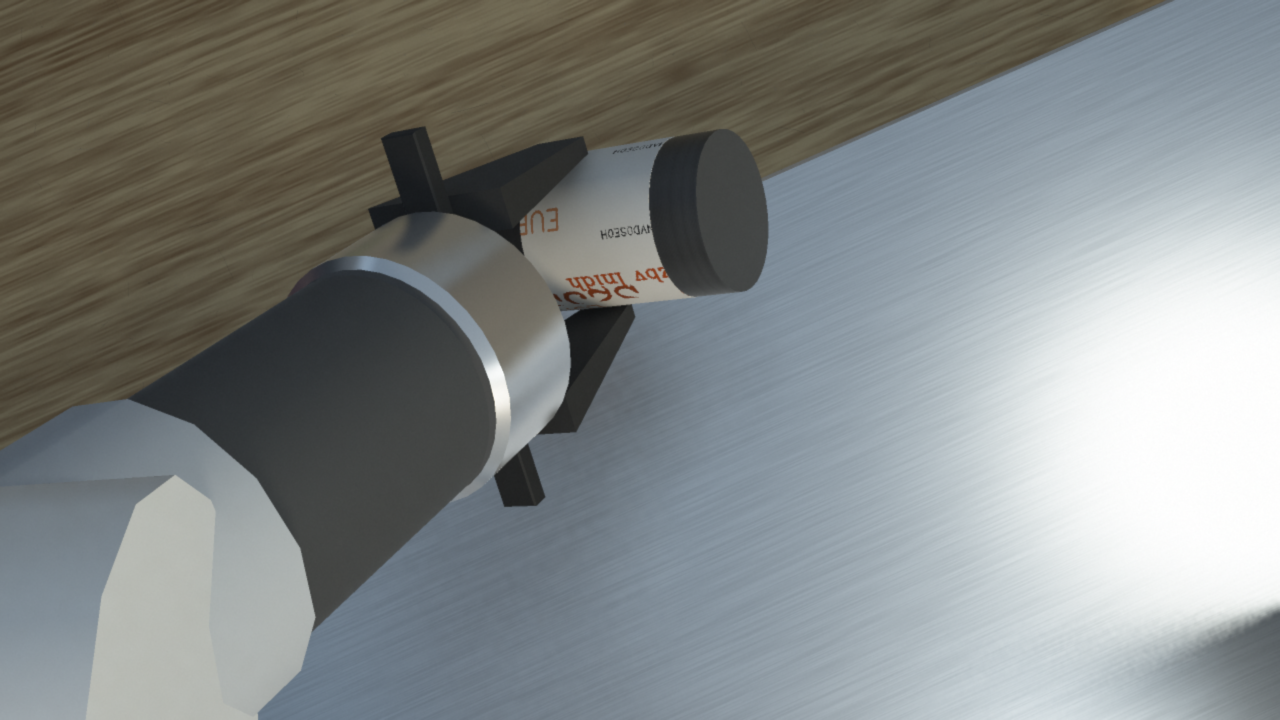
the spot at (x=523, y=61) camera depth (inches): 57.2
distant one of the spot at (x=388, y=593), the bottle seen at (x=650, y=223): spot at (x=388, y=593)
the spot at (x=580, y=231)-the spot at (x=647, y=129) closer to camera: spot at (x=580, y=231)
